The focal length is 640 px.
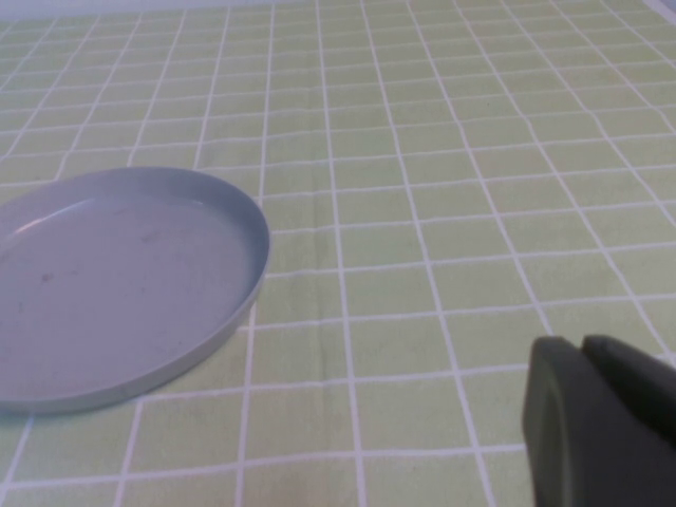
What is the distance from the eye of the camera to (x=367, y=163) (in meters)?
0.439

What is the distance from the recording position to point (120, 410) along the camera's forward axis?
0.936 feet

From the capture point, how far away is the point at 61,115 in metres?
0.530

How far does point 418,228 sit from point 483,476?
16.5 cm

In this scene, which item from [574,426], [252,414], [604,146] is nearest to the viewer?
[574,426]

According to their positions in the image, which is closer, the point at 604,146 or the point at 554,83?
the point at 604,146

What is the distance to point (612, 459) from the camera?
75mm

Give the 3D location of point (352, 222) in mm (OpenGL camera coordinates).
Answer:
(10, 27, -388)

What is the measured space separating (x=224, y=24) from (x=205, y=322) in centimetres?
45.4

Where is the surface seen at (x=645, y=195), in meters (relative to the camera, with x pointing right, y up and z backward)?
(0.189, 0.044, -0.393)

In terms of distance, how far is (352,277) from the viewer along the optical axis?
13.73 inches

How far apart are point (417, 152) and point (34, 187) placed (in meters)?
0.264

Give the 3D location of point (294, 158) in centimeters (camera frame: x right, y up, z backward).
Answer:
(-2.9, 7.6, -45.0)

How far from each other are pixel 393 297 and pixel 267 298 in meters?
0.066

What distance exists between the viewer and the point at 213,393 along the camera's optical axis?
0.953 feet

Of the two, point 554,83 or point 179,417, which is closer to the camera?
point 179,417

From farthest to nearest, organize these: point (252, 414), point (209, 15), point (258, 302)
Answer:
point (209, 15) → point (258, 302) → point (252, 414)

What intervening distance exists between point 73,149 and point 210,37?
0.230 metres

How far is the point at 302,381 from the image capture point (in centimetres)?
29.3

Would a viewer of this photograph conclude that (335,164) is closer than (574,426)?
No

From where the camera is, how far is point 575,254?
0.355 m

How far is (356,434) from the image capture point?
0.270m

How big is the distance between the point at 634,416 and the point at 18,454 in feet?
0.853
